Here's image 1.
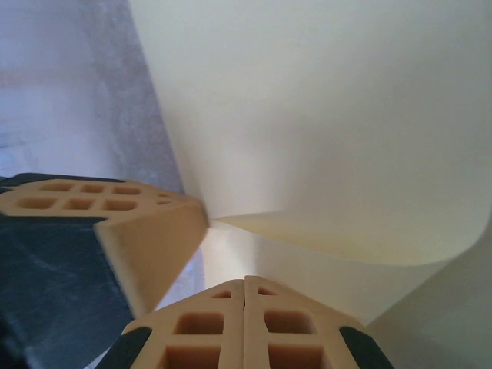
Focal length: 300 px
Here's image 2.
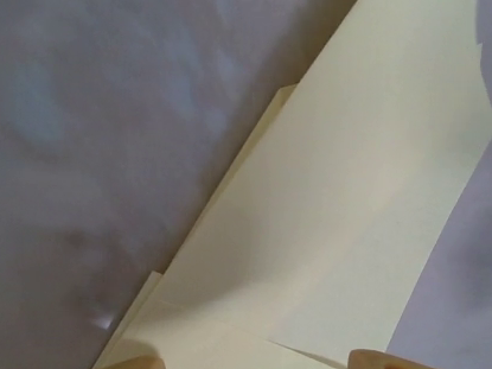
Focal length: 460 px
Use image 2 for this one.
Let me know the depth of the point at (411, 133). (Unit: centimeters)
13.7 cm
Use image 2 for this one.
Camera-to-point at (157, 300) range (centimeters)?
8.8 cm
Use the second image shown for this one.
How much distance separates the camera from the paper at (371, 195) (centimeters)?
13.1 cm
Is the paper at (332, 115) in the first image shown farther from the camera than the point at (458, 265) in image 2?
no
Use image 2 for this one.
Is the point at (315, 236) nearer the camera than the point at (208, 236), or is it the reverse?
the point at (208, 236)
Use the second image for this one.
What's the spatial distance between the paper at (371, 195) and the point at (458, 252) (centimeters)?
7.8 cm
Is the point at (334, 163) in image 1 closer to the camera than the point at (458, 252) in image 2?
yes
